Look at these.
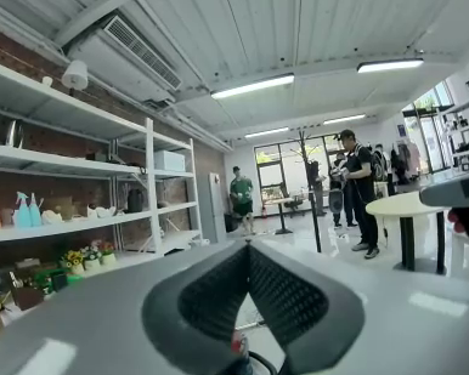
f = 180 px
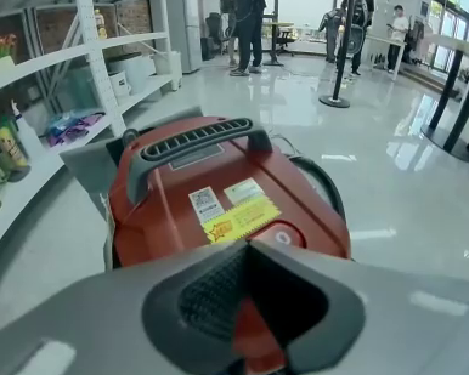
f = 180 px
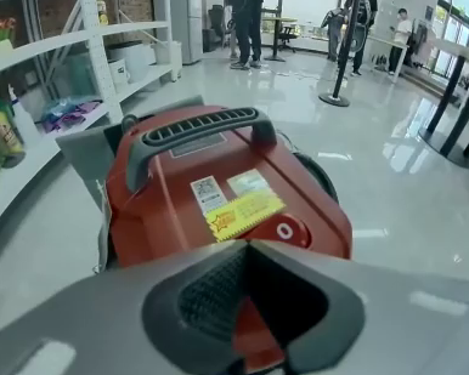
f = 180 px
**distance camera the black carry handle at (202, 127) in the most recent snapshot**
Approx. 0.13 m.

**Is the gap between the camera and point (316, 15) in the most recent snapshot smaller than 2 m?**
No.

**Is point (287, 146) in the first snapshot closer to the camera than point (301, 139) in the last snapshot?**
No.

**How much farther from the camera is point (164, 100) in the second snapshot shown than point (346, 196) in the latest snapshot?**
0.84 m.

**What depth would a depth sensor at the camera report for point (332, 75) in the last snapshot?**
Approx. 2.06 m.

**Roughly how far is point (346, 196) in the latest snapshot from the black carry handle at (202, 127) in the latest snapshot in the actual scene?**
Approx. 0.71 m.

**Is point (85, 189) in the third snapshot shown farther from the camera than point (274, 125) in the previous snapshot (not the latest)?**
No.

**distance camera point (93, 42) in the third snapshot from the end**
Approx. 1.09 m.

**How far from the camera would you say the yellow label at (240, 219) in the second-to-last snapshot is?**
Approx. 0.14 m.

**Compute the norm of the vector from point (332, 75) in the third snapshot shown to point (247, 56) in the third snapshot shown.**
Approx. 1.24 m.

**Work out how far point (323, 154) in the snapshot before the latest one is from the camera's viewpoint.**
Approx. 0.84 m.

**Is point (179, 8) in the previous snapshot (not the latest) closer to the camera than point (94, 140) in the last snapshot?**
No.

